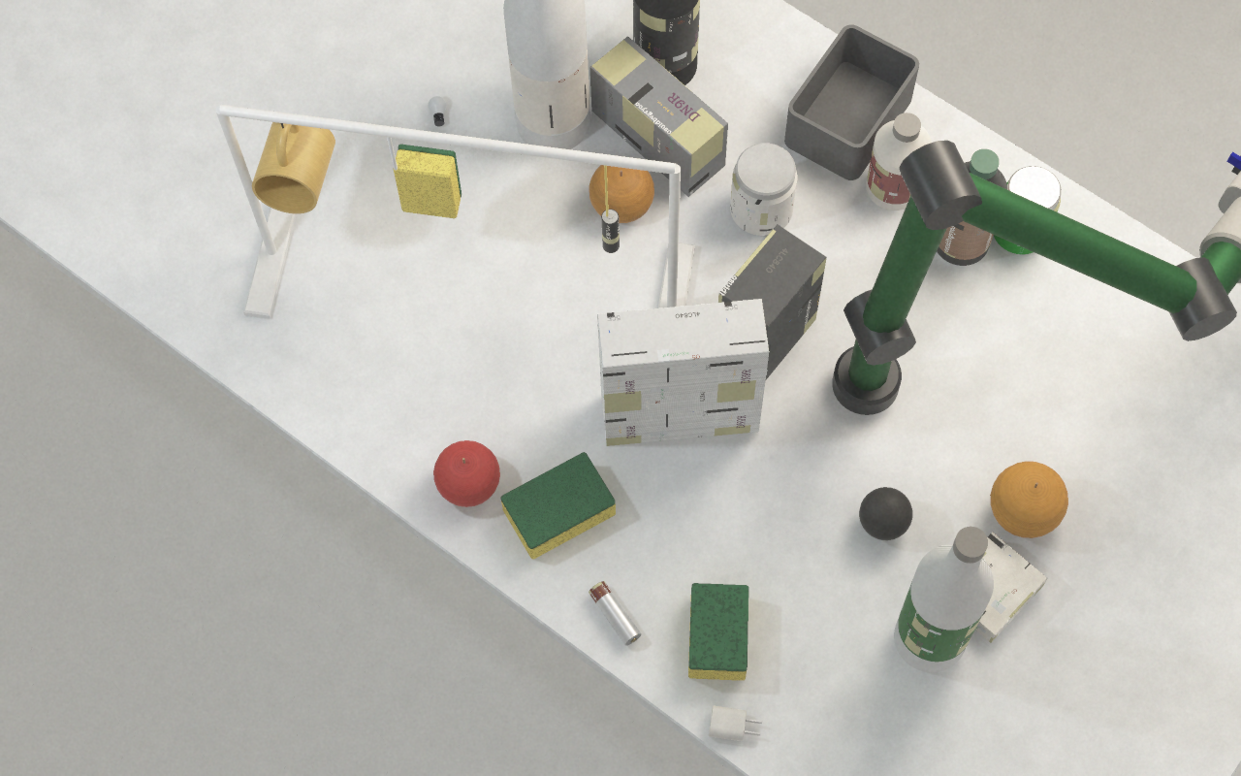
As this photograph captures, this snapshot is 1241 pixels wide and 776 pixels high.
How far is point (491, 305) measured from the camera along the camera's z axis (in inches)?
90.99

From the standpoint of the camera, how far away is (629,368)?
2.055 metres

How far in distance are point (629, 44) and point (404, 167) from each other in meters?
0.368

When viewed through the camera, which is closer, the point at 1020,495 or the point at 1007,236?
the point at 1007,236

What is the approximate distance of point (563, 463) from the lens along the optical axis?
219.0 cm

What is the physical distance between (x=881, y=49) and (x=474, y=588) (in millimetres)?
1129

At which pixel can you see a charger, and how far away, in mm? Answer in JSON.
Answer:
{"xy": [729, 724], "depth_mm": 2095}

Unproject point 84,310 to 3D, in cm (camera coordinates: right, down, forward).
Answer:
(-86.2, -12.4, 328.6)

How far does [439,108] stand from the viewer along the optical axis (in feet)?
7.858

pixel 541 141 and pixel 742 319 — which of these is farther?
pixel 541 141

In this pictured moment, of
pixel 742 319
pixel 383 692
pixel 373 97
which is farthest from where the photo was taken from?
pixel 383 692

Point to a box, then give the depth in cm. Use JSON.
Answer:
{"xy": [658, 114], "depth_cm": 229.8}

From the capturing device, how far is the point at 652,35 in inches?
91.34

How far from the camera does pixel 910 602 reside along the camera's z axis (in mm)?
2016

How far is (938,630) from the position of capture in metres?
2.002

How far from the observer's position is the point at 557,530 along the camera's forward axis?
216.0 cm

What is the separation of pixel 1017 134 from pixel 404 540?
3.998 feet

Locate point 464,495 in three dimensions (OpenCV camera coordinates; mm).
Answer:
(-165, 114, 2165)

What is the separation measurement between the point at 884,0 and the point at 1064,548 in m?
1.564
